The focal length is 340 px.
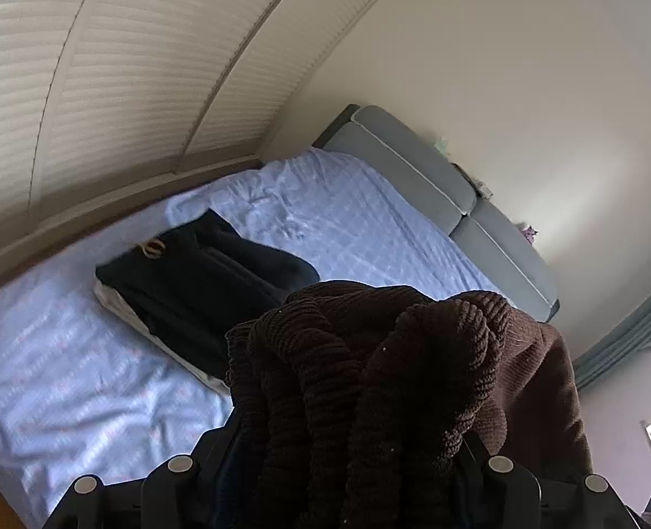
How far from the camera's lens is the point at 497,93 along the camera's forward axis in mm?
1885

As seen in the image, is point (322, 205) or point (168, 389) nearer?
point (168, 389)

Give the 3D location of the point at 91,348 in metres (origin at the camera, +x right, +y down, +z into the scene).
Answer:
(-0.366, 0.115, 0.430)

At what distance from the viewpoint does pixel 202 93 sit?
1.41 meters

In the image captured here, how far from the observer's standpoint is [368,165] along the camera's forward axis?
6.230 ft

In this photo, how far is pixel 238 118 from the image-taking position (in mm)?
1899

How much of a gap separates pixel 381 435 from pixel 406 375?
16 millimetres

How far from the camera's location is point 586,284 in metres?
2.07

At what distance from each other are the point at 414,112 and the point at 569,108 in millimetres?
1123

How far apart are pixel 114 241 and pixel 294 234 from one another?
53.5 centimetres

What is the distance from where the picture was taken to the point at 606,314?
2.06 meters

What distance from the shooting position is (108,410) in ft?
1.26

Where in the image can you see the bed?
(38,369)

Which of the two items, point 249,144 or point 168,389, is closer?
point 168,389

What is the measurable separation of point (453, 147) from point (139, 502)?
7.842 feet

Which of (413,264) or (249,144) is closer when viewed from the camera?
(413,264)

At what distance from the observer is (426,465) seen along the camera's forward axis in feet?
0.23

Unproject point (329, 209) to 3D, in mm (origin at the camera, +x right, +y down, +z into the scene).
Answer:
(16, -218, 1335)
